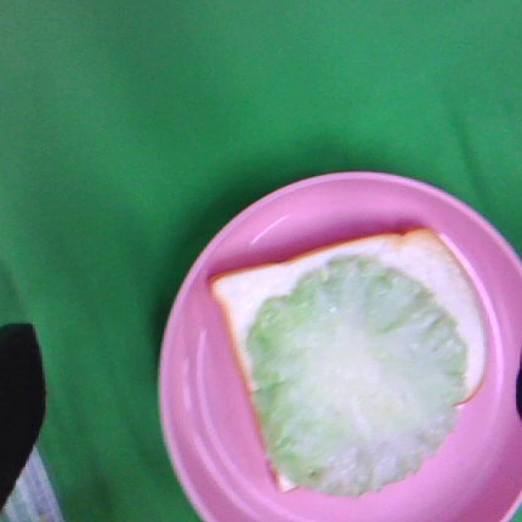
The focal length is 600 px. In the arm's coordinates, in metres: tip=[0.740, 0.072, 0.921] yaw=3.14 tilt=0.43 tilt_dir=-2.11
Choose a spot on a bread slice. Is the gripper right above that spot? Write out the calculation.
Bread slice: pixel (416, 254)
Where the gripper would land: (193, 272)
Offset right in the image ~ 0.118 m
Offset up in the image ~ 0.007 m
Image right, in the arm's axes = (cos(yaw), sin(yaw)) = (cos(3.14), sin(3.14)) = (-1.000, 0.002)
Image up, in the arm's axes = (-sin(yaw), cos(yaw)) = (-0.002, -1.000)
Move = offset right * image right + offset up * image up = 0.118 * (-1.000, 0.002) + 0.007 * (-0.002, -1.000) = (-0.118, -0.007) m
New position = tip + move = (0.740, 0.072) + (-0.118, -0.007) = (0.622, 0.065) m
Distance to move = sqrt((-0.118)**2 + (-0.007)**2) = 0.118 m
Lined up (within 0.02 m)? 0.118 >= 0.02, so no
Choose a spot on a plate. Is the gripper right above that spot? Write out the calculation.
Plate: pixel (478, 478)
Where the gripper would land: (193, 272)
Offset right in the image ~ 0.157 m
Offset up in the image ~ -0.115 m
Image right, in the arm's axes = (cos(yaw), sin(yaw)) = (cos(3.14), sin(3.14)) = (-1.000, 0.002)
Image up, in the arm's axes = (-sin(yaw), cos(yaw)) = (-0.002, -1.000)
Move = offset right * image right + offset up * image up = 0.157 * (-1.000, 0.002) + (-0.115) * (-0.002, -1.000) = (-0.157, 0.115) m
New position = tip + move = (0.740, 0.072) + (-0.157, 0.115) = (0.583, 0.187) m
Distance to move = sqrt((-0.157)**2 + 0.115**2) = 0.195 m
Lined up (within 0.02 m)? 0.195 >= 0.02, so no
